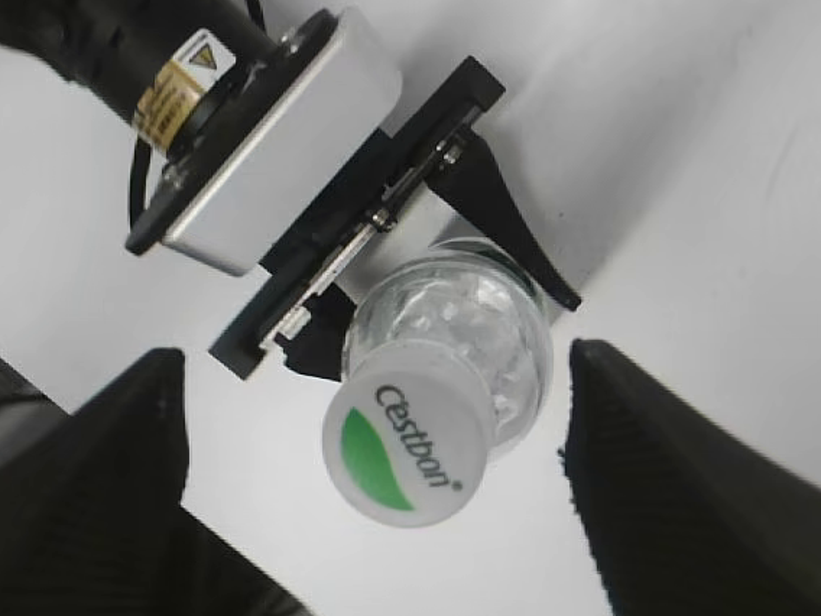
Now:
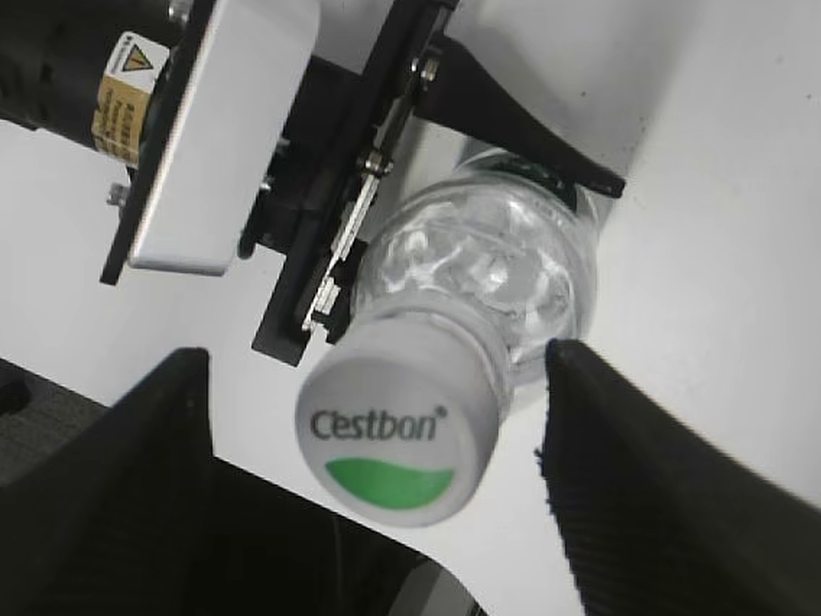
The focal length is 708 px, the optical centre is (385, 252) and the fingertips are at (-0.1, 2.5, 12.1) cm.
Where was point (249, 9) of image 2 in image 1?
[355, 63]
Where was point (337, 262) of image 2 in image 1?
[312, 295]
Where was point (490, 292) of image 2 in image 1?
[477, 355]
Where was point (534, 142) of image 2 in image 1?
[520, 241]
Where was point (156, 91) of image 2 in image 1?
[215, 93]
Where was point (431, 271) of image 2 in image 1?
[430, 325]
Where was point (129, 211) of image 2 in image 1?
[181, 196]
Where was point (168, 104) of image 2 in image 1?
[249, 115]
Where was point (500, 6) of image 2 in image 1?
[516, 118]
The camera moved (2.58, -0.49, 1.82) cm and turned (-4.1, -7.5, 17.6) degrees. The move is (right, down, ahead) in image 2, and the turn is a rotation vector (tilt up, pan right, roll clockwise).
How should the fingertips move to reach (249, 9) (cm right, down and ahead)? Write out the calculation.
Match in image 1: (355, 63)
Lens distortion: small
With the camera's turn undone = (355, 63) rotated by (4.1, 7.5, -17.6) degrees = (382, 13)
Disparity in x = 382 − 249 = 133 px
Pixels from centre = 382 − 385 = -3 px
Depth = (focal length × move right − pixels from centre × move ahead) ÷ disparity = (708 × 2.58 − (-3) × 1.82) ÷ 133 = (1826.64 − (-5.46)) ÷ 133 = 1832.1 ÷ 133 = 13.8 cm
Right of the camera = (x − centre x) × depth ÷ focal length = (249 − 385) × 13.8 ÷ 708 = -2.7 cm
Down from the camera = (y − centre y) × depth ÷ focal length = (9 − 252) × 13.8 ÷ 708 = -4.7 cm
Offset = (right, down, depth) − fingertips = (-2.7, -4.7, 13.8) − (-0.1, 2.5, 12.1) = (-2.6, -7.2, 1.7) cm
Between the fingers? no
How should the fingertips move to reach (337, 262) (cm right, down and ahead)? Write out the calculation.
Match in image 1: (312, 295)
Lens distortion: small
With the camera's turn undone = (312, 295) rotated by (4.1, 7.5, -17.6) degrees = (412, 251)
Disparity in x = 412 − 337 = 75 px
Pixels from centre = 412 − 385 = 27 px
Depth = (focal length × move right − pixels from centre × move ahead) ÷ disparity = (708 × 2.58 − 27 × 1.82) ÷ 75 = (1826.64 − 49.14) ÷ 75 = 1777.5 ÷ 75 = 23.7 cm
Right of the camera = (x − centre x) × depth ÷ focal length = (337 − 385) × 23.7 ÷ 708 = -1.6 cm
Down from the camera = (y − centre y) × depth ÷ focal length = (262 − 252) × 23.7 ÷ 708 = 0.3 cm
Offset = (right, down, depth) − fingertips = (-1.6, 0.3, 23.7) − (-0.1, 2.5, 12.1) = (-1.5, -2.2, 11.6) cm
Between the fingers? no
